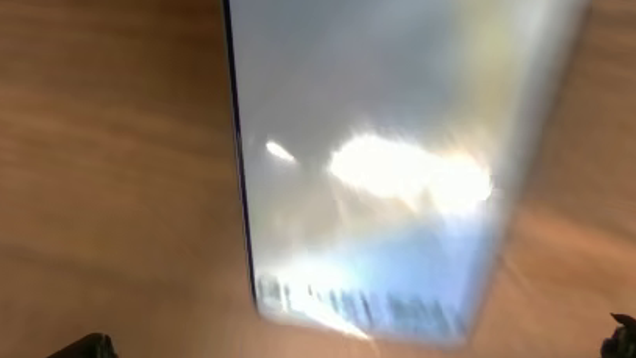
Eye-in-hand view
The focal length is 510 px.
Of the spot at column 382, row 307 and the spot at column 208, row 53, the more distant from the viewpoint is the spot at column 382, row 307.
